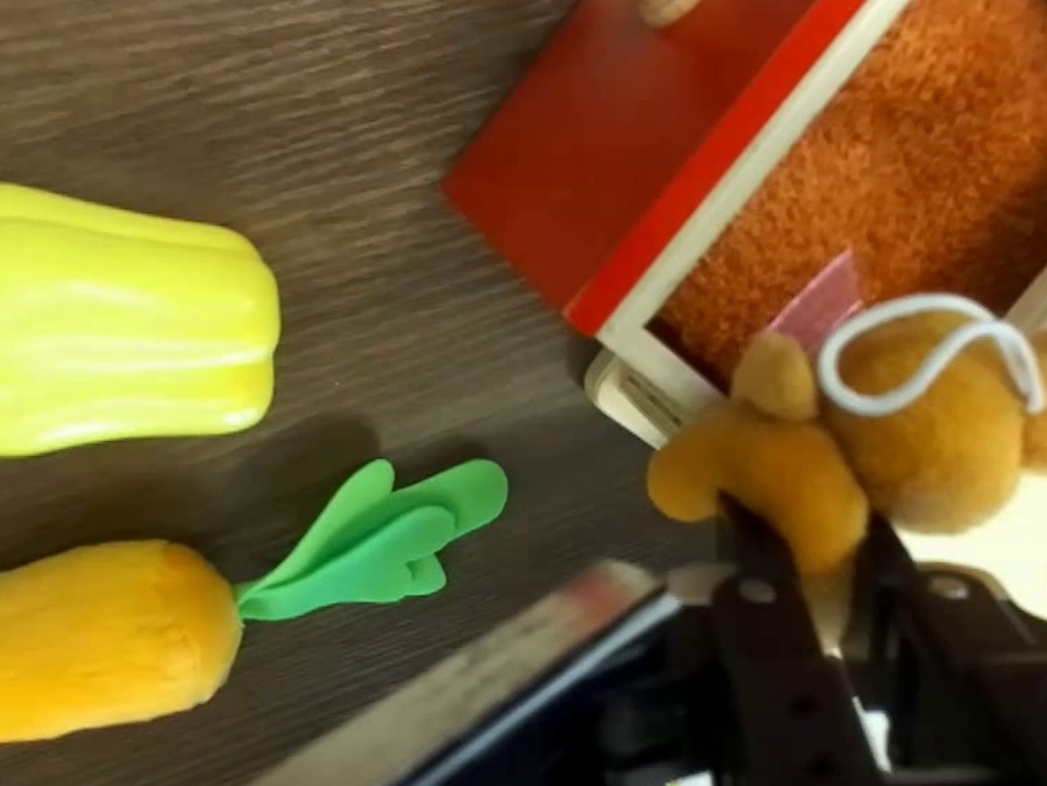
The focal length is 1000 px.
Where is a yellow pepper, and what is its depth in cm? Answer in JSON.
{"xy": [99, 311], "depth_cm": 18.0}
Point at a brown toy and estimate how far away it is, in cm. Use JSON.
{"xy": [962, 403], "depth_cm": 14.9}
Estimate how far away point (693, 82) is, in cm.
17.0
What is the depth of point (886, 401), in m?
0.15
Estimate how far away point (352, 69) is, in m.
0.22
